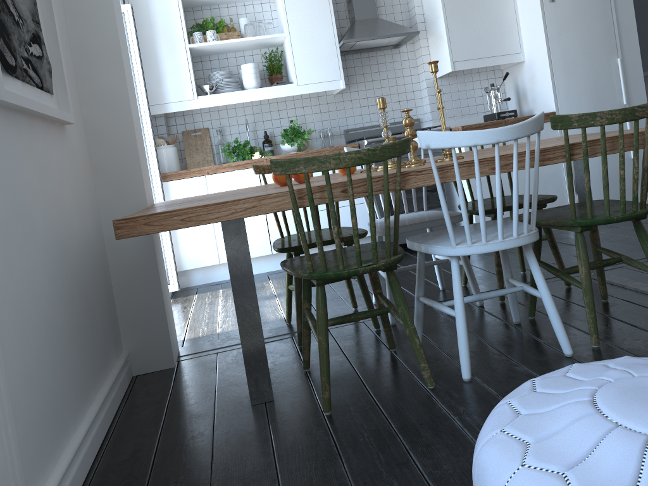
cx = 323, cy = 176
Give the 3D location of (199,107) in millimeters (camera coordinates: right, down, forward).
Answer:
(-955, -528, 4281)

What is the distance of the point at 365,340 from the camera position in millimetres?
2396

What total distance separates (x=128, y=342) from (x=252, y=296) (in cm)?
83

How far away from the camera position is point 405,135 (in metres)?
2.48

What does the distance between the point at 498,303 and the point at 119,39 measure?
6.85 ft

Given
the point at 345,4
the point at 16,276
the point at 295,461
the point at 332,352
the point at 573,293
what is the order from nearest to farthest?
the point at 16,276
the point at 295,461
the point at 332,352
the point at 573,293
the point at 345,4

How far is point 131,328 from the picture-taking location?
241cm

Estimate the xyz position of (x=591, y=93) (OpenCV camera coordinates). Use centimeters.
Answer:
(207, -64, 431)

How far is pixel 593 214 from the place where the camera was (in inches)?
80.9

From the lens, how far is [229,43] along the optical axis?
4.36 m

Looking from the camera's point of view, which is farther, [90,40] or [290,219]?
[290,219]

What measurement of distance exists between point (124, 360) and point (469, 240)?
4.87ft

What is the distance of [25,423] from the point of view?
1316mm

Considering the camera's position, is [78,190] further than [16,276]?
Yes

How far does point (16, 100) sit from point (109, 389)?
109 centimetres

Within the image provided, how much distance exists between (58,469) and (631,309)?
2.11 metres

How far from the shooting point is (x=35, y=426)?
137 centimetres

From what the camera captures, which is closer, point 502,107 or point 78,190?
point 78,190

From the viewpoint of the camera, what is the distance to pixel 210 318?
125 inches

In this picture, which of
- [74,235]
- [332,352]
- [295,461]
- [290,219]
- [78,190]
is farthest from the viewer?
[290,219]

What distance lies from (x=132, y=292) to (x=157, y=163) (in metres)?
1.60

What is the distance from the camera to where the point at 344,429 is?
5.41 feet

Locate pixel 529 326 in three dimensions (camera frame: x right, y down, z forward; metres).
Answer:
(0.83, 0.61, 2.25)
